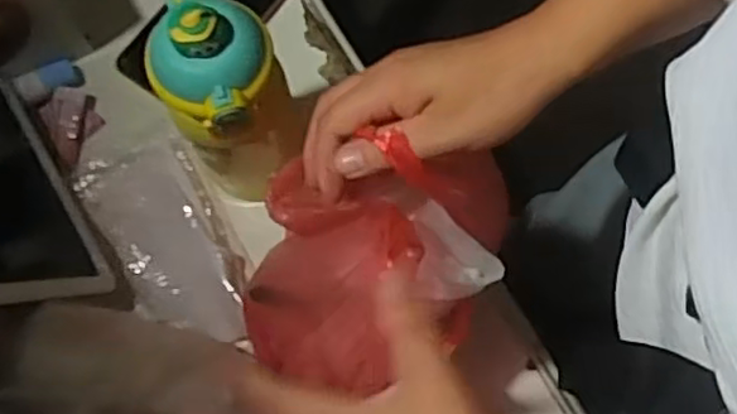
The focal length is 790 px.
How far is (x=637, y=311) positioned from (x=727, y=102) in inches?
6.01

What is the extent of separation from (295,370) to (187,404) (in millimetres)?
67

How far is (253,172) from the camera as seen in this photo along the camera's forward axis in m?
0.627

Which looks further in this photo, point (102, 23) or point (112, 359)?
point (102, 23)

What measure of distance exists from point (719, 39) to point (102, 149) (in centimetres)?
49.7

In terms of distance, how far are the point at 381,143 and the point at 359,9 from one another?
1.115m

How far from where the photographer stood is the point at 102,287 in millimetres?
575

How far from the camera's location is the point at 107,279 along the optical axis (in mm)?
583

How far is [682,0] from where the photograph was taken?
0.343 m

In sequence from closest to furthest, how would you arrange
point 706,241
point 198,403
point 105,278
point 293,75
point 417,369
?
1. point 706,241
2. point 417,369
3. point 198,403
4. point 105,278
5. point 293,75

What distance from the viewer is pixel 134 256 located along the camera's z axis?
615mm

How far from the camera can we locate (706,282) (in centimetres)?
27.4

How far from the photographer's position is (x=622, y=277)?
15.25 inches

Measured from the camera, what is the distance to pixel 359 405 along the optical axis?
1.082 feet

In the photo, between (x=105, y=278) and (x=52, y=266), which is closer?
(x=105, y=278)

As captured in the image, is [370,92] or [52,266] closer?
[370,92]

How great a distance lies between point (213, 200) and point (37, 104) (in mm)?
160

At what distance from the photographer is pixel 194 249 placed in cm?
61.4

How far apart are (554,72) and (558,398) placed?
1.022 ft

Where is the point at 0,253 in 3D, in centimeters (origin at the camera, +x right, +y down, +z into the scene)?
(-34.8, 4.4, 77.2)

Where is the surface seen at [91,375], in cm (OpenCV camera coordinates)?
(-15.9, 9.7, 46.5)

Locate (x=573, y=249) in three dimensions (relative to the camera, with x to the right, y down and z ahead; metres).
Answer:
(0.242, 0.050, 0.924)

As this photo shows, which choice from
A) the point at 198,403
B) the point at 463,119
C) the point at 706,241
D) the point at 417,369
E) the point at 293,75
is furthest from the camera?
the point at 293,75
